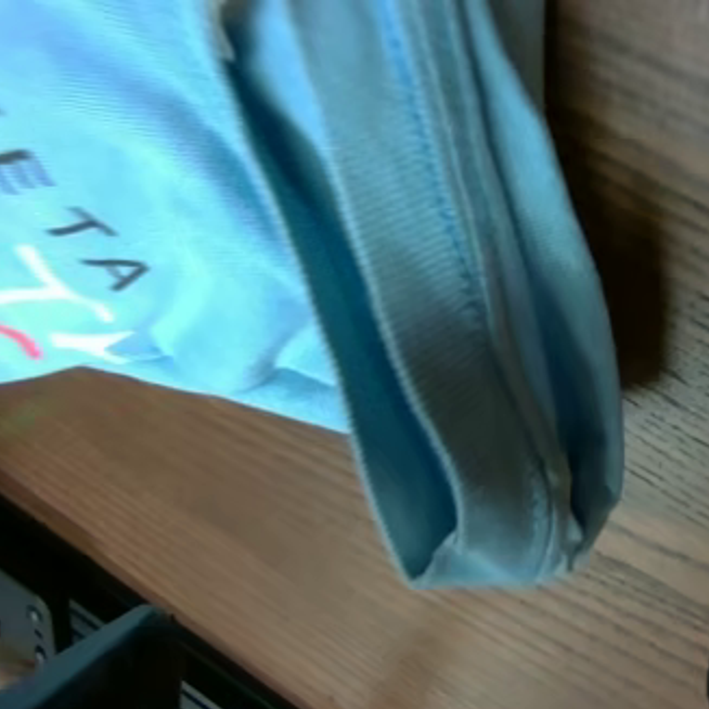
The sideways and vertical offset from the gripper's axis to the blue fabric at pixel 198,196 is 4.6 cm to the left and 4.9 cm up.
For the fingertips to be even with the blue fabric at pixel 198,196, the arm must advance 6.1 cm.
